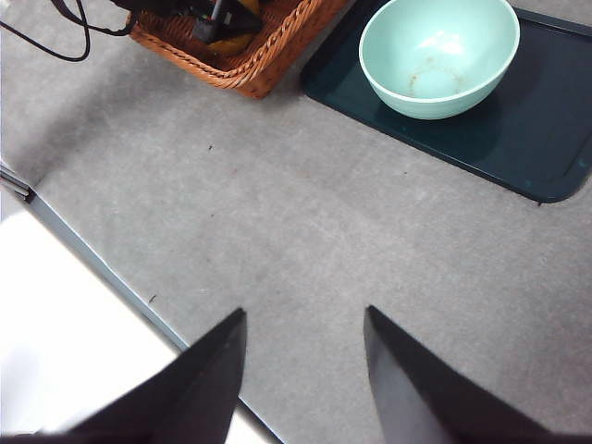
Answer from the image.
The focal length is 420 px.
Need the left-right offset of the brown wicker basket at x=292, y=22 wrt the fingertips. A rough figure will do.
1 centimeter left
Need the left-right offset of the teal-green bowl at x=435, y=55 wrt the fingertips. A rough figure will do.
12 centimeters right
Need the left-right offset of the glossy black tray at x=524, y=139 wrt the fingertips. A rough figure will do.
18 centimeters right
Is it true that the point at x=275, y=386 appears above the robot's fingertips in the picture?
No
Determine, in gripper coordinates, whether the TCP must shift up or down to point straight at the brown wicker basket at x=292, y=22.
Up
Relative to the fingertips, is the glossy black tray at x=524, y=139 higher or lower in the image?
Higher
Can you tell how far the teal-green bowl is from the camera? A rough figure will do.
~38 centimeters
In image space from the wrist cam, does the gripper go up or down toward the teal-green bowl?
Up
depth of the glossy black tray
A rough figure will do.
~33 centimeters
